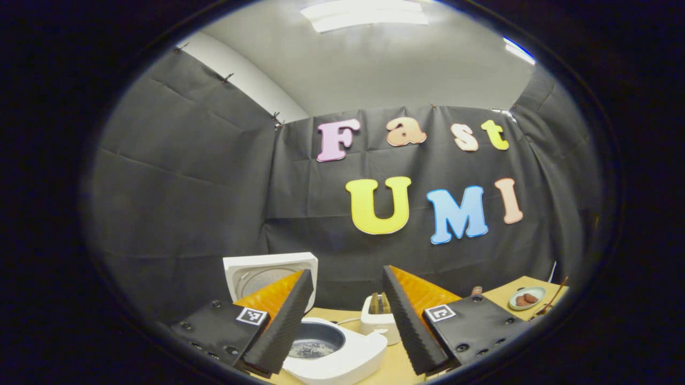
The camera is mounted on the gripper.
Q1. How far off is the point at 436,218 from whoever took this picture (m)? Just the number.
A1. 0.781

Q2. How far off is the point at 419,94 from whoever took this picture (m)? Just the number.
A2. 2.162

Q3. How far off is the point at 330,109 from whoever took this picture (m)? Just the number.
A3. 2.859

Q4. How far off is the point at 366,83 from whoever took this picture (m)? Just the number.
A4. 2.140

